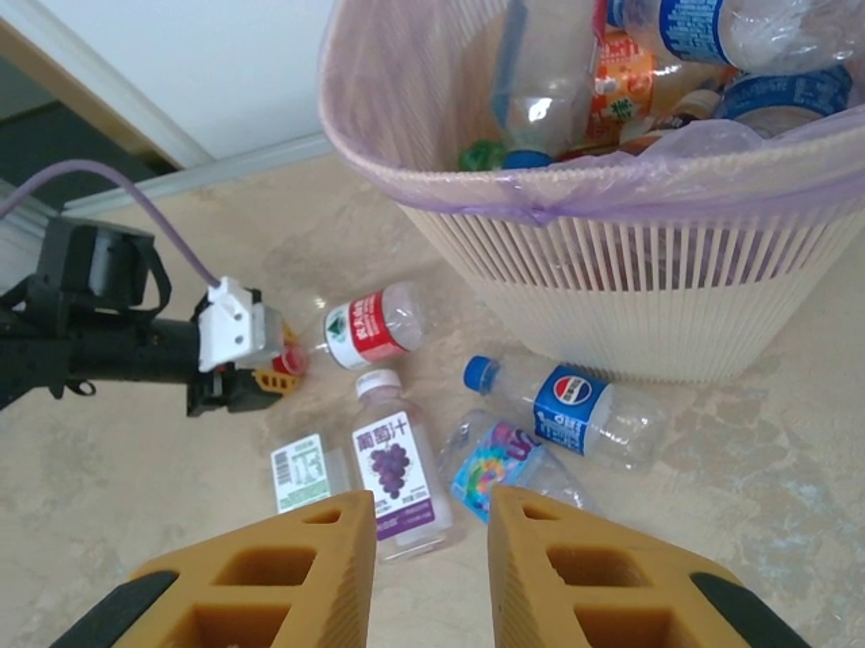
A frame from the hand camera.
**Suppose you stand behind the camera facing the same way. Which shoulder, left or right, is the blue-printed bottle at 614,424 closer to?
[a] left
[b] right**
[b]

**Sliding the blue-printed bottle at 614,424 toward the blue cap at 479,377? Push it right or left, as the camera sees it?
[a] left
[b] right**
[a]

